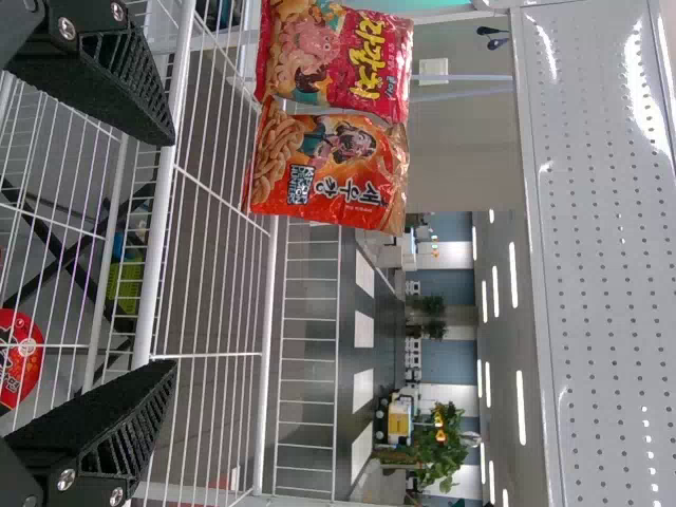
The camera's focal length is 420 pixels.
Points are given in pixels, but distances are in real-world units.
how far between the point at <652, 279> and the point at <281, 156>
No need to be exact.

Roughly 47 centimeters.

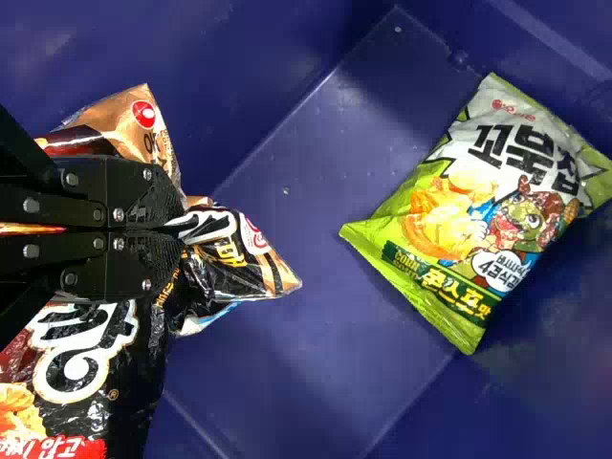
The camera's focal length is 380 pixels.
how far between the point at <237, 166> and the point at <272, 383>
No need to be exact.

Roughly 17 centimeters.

